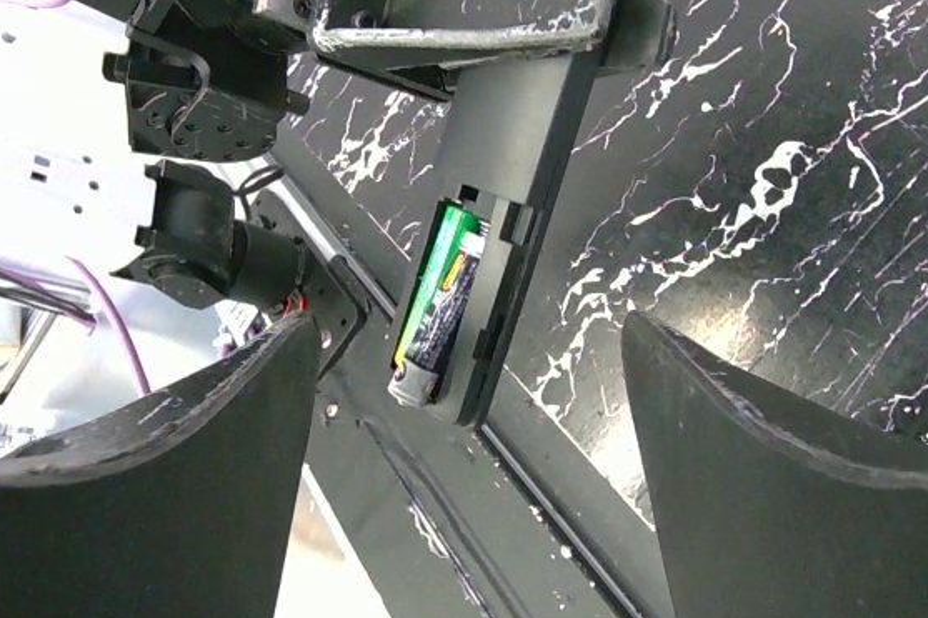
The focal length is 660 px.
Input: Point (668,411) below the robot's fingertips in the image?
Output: Yes.
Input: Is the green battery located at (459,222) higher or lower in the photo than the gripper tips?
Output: Higher.
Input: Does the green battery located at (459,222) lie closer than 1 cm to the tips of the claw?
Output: No.
